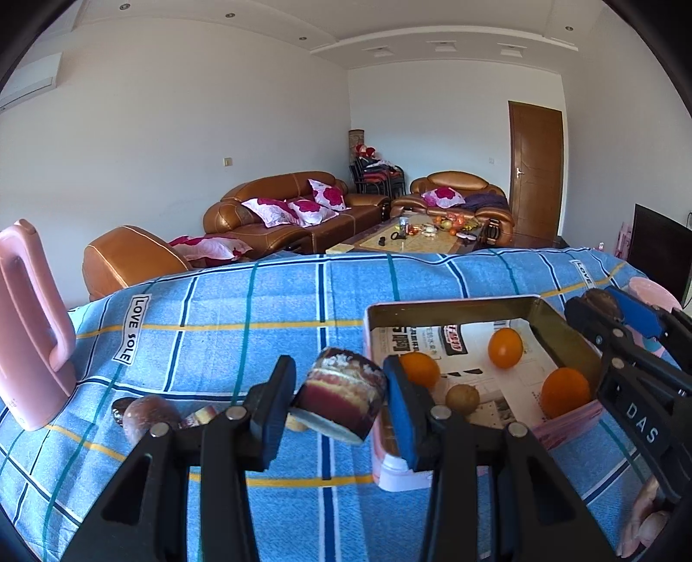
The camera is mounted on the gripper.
the spot at pixel (251,123)/the spot at pixel (434,282) closer to camera = spot at pixel (434,282)
the spot at pixel (363,275)/the spot at pixel (261,342) closer to camera = spot at pixel (261,342)
the spot at pixel (334,191)/the spot at pixel (334,288) closer to camera = spot at pixel (334,288)
spatial distance the spot at pixel (434,282) to the spot at pixel (334,191) (millimetres) = 2989
the spot at pixel (500,301) camera distance (millimetres) = 234
3D distance between the spot at pixel (363,275) and the spot at pixel (251,123) (millimetres) = 2955
